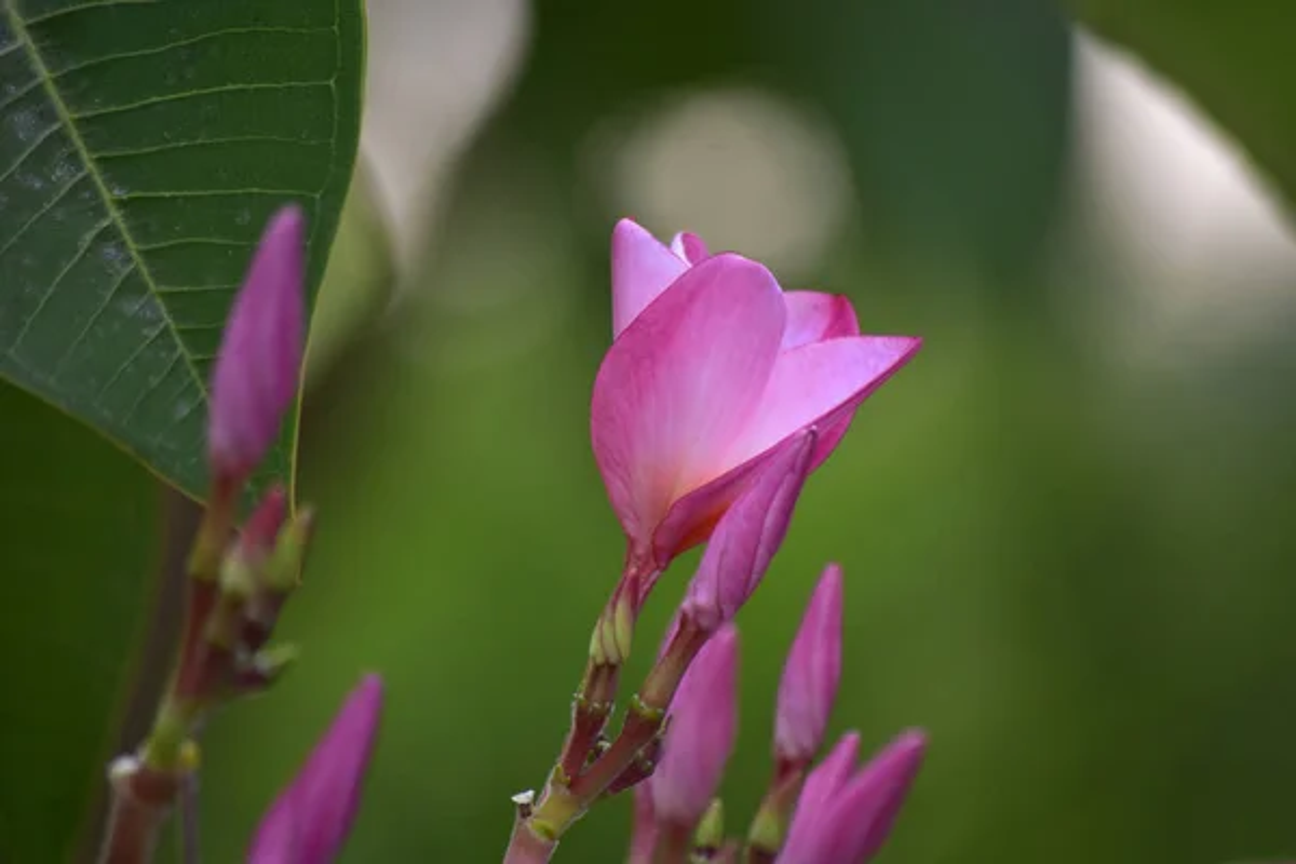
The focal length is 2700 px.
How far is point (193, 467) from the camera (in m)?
0.411
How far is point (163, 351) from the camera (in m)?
0.420
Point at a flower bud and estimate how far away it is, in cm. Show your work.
Pixel: (260, 353)
Opposite edges: (230, 480), (292, 208)
Span in pixels = √((292 − 230)² + (480 − 208)²) = 279 px
Actual span ≈ 3.8 cm
Depth = focal length × actual span ÷ span in pixels = 2700 × 3.8 ÷ 279 = 36.8 cm
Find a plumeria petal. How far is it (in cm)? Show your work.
Pixel: (683, 387)
Opposite edges: (618, 515), (748, 262)
Span in pixels = √((748 − 618)² + (515 − 262)²) = 284 px
Actual span ≈ 4.5 cm
Depth = focal length × actual span ÷ span in pixels = 2700 × 4.5 ÷ 284 = 42.8 cm
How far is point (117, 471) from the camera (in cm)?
64.1
